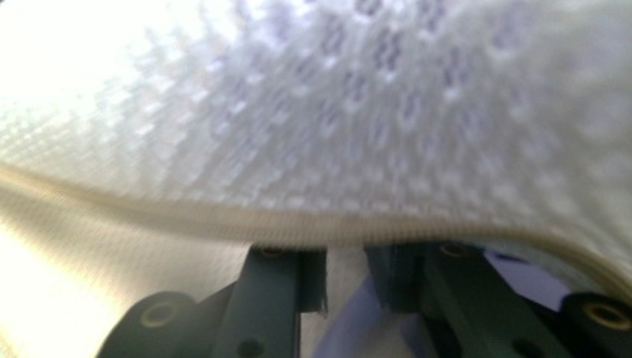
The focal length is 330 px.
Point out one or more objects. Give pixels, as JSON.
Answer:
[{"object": "bluish scrap", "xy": [351, 321]}]

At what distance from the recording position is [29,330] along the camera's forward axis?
11.6 centimetres

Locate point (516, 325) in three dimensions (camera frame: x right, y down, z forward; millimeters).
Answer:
(32, 24, 51)

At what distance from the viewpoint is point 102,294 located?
103 mm

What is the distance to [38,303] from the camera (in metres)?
0.098

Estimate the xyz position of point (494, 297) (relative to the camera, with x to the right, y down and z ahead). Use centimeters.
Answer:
(3.2, 2.2, 5.8)

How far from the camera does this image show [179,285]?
0.106 meters

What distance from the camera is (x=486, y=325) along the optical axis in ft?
0.170

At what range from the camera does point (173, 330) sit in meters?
0.054

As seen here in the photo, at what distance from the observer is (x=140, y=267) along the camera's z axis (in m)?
0.110

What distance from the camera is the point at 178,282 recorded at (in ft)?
0.349
